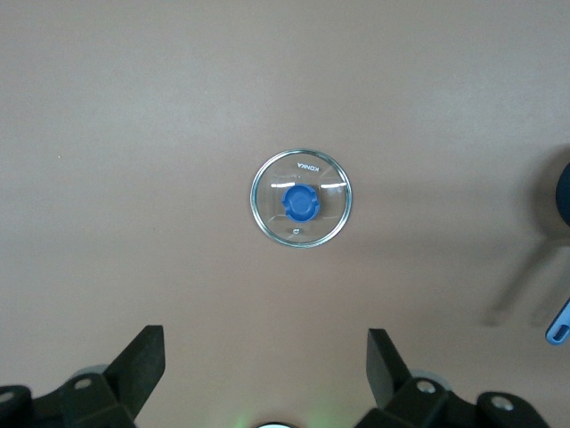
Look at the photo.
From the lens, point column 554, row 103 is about 0.55 metres away.
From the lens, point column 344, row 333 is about 0.65 metres away.
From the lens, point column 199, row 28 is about 0.55 metres away.
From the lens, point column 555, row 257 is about 0.60 metres away.
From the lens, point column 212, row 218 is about 0.61 metres away.
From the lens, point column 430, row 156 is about 0.58 metres away.
